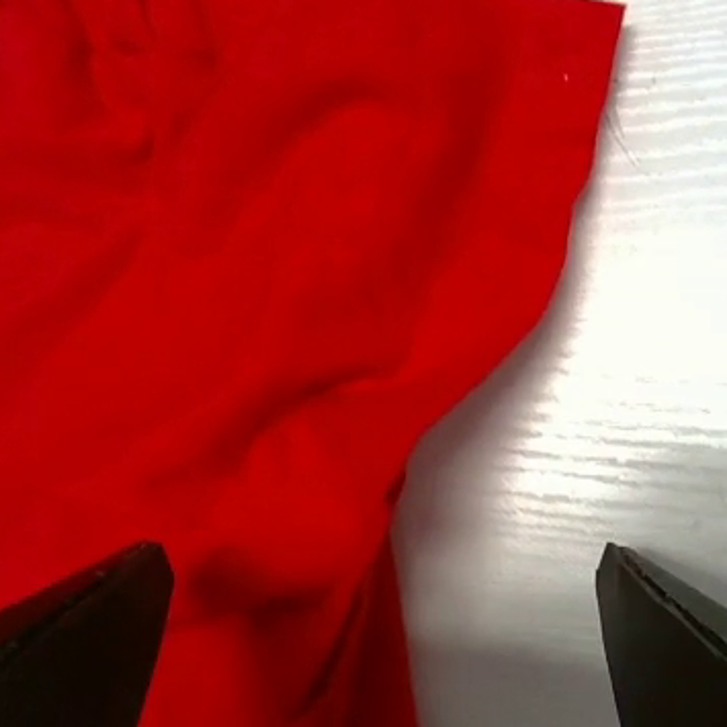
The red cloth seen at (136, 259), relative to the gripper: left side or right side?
Hmm, left.
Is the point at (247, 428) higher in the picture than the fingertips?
Yes.
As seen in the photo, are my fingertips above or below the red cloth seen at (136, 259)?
In the photo, the fingertips are below the red cloth seen at (136, 259).
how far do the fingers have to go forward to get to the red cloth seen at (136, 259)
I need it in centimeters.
8.3 centimeters in the pointing direction.
